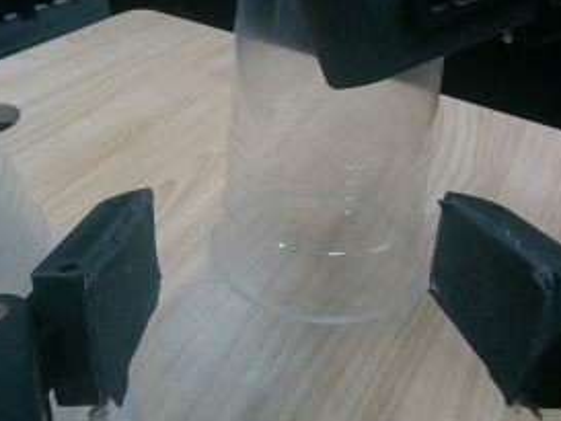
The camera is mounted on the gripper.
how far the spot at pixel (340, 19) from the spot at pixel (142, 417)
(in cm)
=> 16.5 centimetres
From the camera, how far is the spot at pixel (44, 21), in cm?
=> 197.0 centimetres
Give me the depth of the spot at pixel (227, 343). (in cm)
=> 20.2 centimetres
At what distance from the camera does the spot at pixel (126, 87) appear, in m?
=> 0.373 metres
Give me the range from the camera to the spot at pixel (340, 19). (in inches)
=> 3.2 inches
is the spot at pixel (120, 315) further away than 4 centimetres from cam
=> Yes
